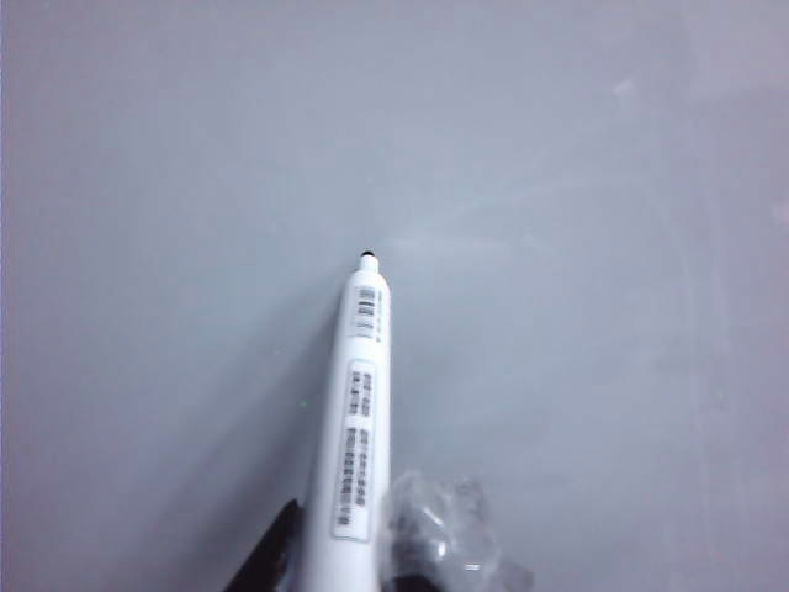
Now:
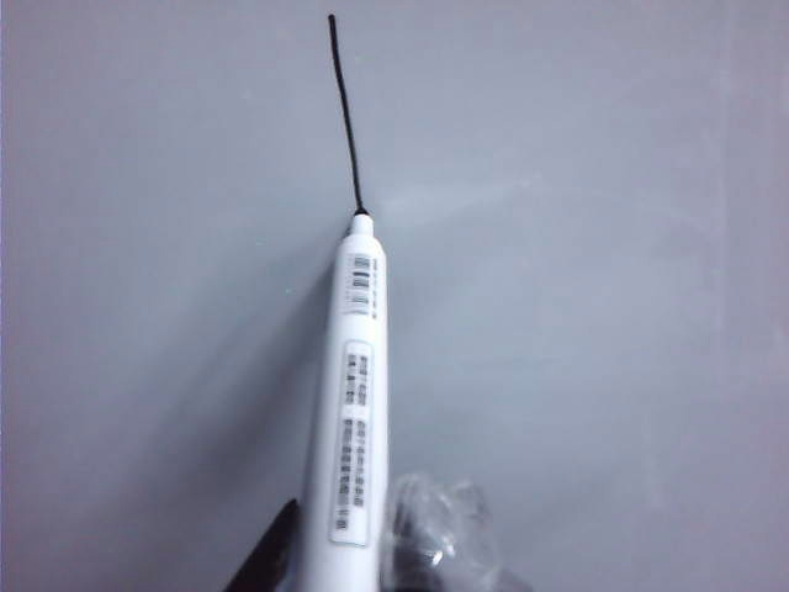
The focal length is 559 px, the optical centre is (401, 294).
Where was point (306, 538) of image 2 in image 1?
on the gripper
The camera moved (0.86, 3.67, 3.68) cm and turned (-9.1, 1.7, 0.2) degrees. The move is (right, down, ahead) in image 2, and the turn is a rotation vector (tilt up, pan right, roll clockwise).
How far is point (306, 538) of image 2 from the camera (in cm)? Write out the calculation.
Same point in image 1: it moves with the camera, so can't triangulate
Estimated depth ≈ 8.6 cm
